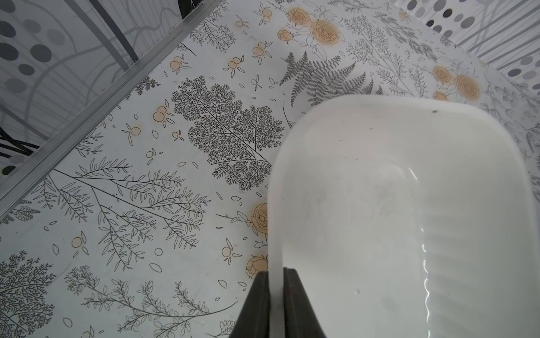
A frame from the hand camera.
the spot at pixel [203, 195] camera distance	174 mm.
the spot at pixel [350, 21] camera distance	262 mm.
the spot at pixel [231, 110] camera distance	199 mm.
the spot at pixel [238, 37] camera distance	224 mm.
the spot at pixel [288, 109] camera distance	211 mm.
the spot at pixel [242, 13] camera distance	233 mm.
